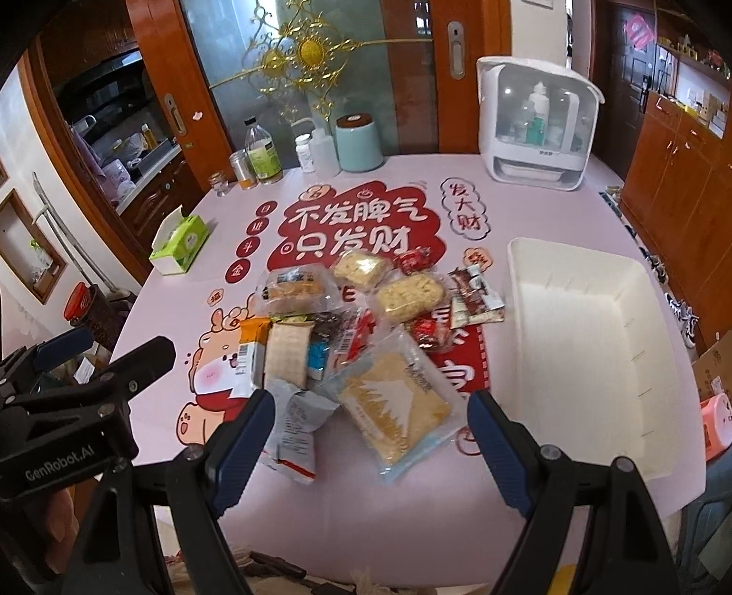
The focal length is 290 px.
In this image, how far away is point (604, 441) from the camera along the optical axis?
0.789 ft

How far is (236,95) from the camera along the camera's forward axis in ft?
2.00

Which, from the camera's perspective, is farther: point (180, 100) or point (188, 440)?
point (180, 100)

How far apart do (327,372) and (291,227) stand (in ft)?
1.11

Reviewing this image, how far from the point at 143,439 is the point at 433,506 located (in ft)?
1.50

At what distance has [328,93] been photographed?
2.029ft

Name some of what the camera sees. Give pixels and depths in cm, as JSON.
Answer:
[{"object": "white bin", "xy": [584, 348], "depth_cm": 32.4}, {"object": "brown wrapper", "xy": [477, 298], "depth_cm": 37.8}]

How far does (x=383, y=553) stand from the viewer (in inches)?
8.78

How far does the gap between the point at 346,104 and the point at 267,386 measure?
0.71 m

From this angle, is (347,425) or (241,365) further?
(241,365)

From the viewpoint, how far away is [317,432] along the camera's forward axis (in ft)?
1.06

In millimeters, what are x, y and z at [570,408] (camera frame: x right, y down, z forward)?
(260, 137, 281)

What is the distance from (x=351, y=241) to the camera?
0.52m

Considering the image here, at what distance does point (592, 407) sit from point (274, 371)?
424 millimetres

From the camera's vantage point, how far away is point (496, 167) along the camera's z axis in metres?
0.56

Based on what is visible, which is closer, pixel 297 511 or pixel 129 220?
pixel 297 511

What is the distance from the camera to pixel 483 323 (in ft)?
1.25

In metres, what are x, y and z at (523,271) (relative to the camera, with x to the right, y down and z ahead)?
(0.235, -0.042, 0.389)
